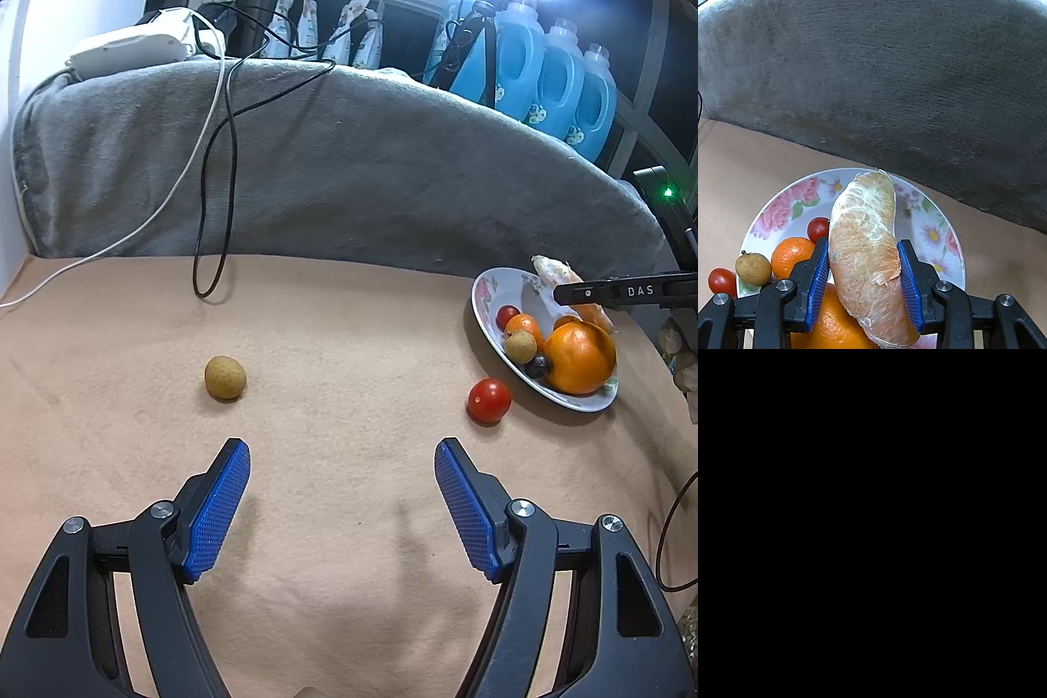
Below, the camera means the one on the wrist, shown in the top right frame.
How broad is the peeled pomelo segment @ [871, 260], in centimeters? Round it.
3
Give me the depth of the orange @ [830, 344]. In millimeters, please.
92
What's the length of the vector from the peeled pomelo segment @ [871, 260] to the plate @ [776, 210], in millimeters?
112
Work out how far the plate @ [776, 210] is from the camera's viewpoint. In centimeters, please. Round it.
18
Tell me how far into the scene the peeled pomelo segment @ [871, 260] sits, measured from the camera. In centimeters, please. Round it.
10
